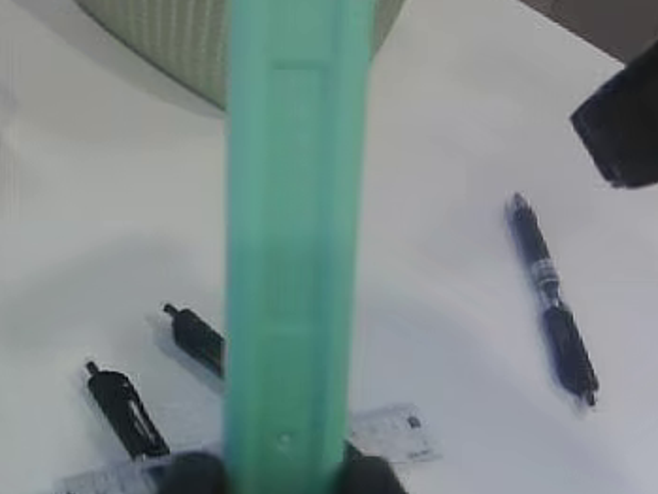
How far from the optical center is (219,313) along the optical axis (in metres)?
0.432

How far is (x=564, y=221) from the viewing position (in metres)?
0.541

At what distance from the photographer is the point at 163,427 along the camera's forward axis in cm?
38.0

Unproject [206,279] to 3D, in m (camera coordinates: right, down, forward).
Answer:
(-0.059, 0.016, 0.446)

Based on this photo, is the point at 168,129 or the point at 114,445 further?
the point at 168,129

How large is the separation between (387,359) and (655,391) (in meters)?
0.135

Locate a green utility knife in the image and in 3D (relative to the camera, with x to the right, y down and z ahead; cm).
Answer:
[298,236], at (-0.3, -0.1, 10.1)

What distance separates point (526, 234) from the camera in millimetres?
513

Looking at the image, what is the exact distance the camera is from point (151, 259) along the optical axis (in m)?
0.446

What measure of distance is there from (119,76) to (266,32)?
469 millimetres

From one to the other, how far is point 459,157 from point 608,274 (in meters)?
0.110

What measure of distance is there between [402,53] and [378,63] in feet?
0.080

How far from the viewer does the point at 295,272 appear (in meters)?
0.102

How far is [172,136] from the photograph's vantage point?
0.515 metres

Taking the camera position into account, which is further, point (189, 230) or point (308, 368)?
point (189, 230)

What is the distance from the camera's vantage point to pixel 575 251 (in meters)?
0.525

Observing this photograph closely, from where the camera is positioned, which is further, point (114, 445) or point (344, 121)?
point (114, 445)

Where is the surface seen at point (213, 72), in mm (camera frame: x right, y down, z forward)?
(-65, -98, 523)
